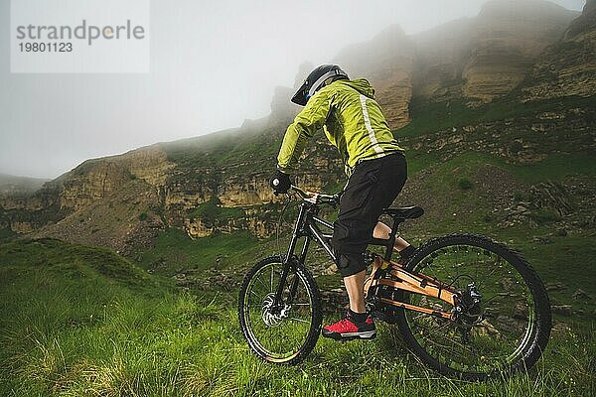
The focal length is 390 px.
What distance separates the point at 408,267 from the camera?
13.1 ft

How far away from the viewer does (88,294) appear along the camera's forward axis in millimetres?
10383

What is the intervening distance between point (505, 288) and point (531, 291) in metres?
0.23

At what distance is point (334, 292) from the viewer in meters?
9.16

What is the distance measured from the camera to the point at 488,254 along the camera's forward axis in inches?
146

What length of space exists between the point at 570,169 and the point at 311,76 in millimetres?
63222

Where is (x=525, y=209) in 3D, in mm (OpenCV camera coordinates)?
(25233, 1264, 43188)

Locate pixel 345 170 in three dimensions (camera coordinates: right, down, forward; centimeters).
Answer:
(55, -33, 457)

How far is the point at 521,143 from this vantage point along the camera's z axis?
63.0 meters

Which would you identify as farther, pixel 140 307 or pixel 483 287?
pixel 140 307

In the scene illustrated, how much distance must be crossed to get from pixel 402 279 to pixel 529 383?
1.37 m

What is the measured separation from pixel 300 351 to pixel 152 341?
98.7 inches

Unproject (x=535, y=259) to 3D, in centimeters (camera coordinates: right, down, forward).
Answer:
(1512, 388, 2480)

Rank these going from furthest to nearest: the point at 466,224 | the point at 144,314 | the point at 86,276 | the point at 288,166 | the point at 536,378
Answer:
1. the point at 466,224
2. the point at 86,276
3. the point at 144,314
4. the point at 288,166
5. the point at 536,378

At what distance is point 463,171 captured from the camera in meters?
60.7

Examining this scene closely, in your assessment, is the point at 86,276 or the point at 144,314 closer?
the point at 144,314

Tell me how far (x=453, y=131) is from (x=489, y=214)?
115 feet

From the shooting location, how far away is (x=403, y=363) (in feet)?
13.0

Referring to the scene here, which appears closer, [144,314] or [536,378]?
[536,378]

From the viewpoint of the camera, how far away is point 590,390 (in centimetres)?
291

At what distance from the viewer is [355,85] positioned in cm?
453

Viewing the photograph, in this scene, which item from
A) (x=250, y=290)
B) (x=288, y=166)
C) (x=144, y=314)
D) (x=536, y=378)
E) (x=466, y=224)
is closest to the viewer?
(x=536, y=378)

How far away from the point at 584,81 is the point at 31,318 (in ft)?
300
